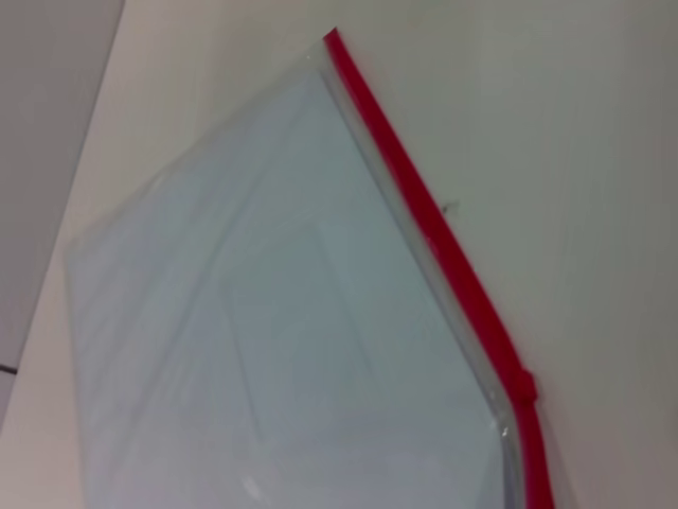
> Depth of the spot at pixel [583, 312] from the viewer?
About 226 millimeters
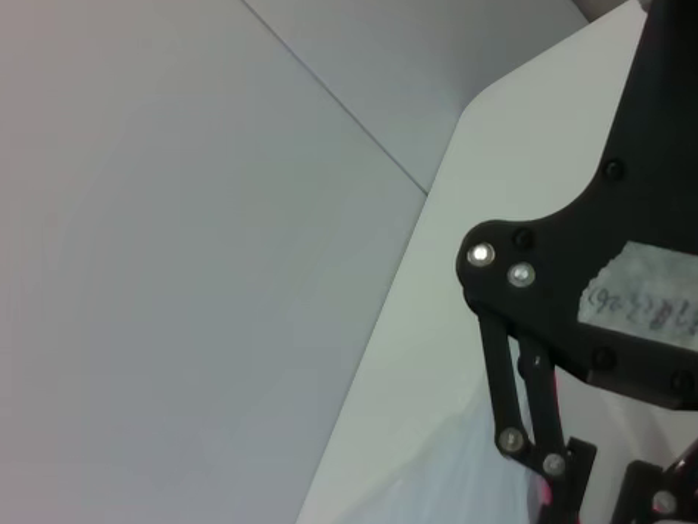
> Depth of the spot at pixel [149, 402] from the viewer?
About 467 millimeters
